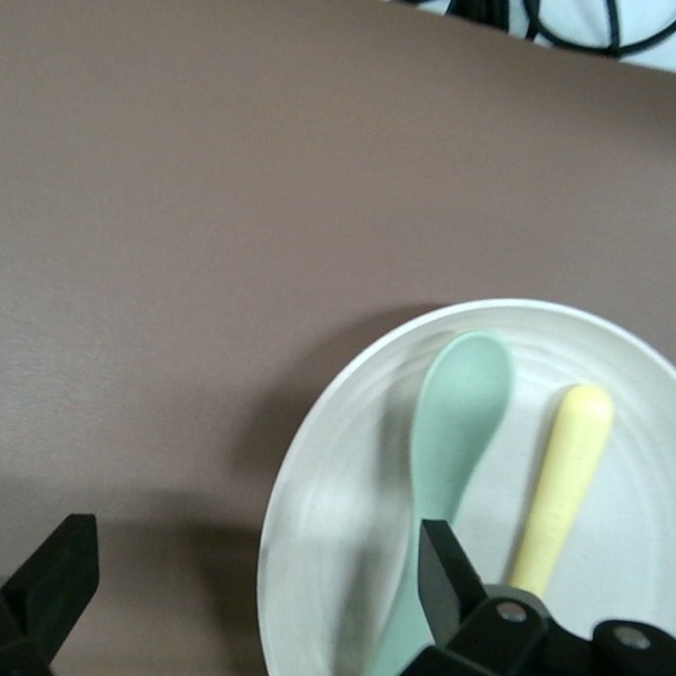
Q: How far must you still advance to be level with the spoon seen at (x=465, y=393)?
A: around 2.2 inches
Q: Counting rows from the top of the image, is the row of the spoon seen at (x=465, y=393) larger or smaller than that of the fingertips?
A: smaller
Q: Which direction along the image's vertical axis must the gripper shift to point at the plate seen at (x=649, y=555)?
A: down
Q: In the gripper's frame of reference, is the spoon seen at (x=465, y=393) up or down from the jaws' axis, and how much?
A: 1.5 inches up
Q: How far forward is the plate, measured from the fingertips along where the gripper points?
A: around 2.5 inches
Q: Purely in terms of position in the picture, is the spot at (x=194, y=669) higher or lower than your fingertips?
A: lower
